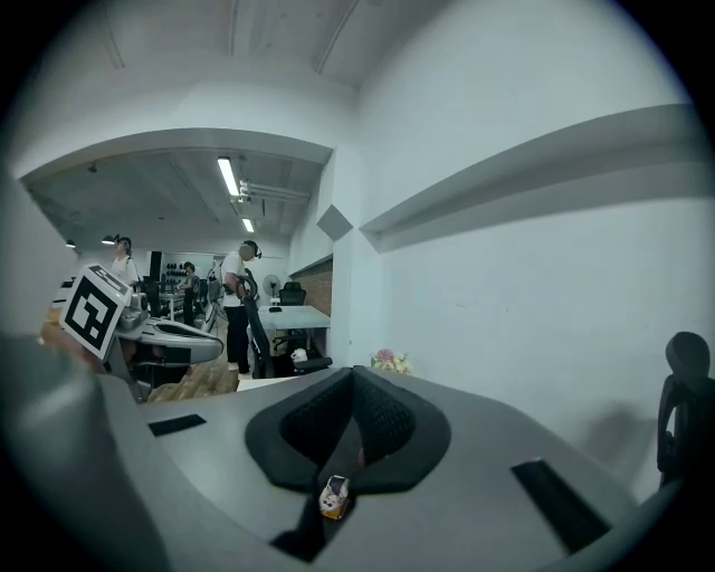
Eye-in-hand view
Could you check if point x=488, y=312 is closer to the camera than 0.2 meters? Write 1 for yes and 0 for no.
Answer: 0
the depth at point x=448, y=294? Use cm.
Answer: Approx. 63.9 centimeters
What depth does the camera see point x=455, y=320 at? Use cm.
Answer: Approx. 60.2 centimeters
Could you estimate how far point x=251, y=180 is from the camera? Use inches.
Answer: Approx. 103.7 inches
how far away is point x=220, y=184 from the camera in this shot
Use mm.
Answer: Approx. 2754 millimeters
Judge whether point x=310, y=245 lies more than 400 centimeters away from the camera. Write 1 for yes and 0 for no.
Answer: 0
